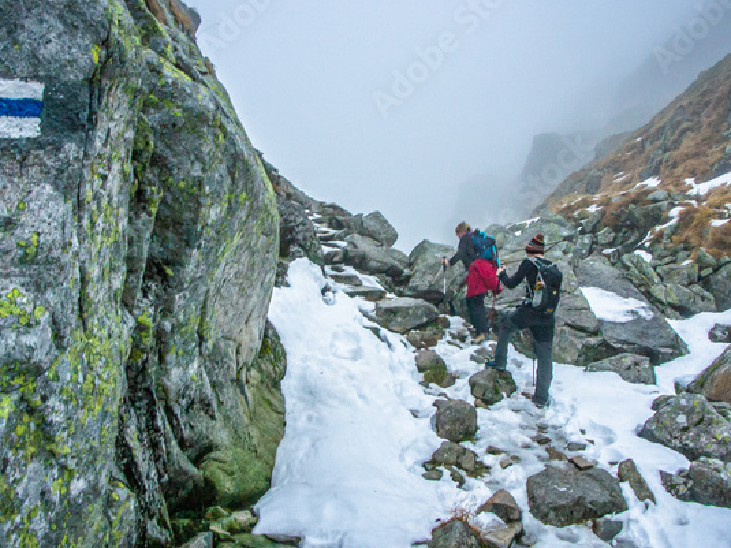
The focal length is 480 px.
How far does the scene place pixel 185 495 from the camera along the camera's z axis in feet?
19.8

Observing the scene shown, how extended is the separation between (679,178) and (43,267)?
34058mm

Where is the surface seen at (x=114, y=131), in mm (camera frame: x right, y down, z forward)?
(-2660, -1503, 4979)

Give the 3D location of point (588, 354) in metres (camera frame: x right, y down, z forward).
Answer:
(5.67, 2.04, 12.60)

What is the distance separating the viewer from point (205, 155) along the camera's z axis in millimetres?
6484

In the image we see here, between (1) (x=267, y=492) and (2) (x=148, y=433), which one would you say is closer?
(2) (x=148, y=433)

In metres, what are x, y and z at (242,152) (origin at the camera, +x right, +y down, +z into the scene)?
(-1.92, -1.89, 7.36)

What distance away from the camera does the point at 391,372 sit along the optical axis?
11019 mm

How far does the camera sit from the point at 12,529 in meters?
3.93

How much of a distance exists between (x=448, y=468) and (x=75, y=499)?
224 inches

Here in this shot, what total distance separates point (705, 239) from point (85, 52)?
21.4m

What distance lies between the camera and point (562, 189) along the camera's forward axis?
50.9 meters

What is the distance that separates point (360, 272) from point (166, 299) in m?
11.5

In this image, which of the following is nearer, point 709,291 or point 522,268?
point 522,268

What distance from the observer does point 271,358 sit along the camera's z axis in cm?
972

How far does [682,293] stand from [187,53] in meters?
17.0

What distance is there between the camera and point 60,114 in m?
4.20

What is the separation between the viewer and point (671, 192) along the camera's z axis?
84.8 feet

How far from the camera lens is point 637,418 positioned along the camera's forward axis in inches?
388

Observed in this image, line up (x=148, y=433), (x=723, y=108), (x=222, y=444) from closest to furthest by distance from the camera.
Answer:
1. (x=148, y=433)
2. (x=222, y=444)
3. (x=723, y=108)

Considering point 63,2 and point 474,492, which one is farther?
point 474,492

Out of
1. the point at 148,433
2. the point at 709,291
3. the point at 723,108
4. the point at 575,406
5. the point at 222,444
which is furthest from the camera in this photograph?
the point at 723,108

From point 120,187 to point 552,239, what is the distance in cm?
2338
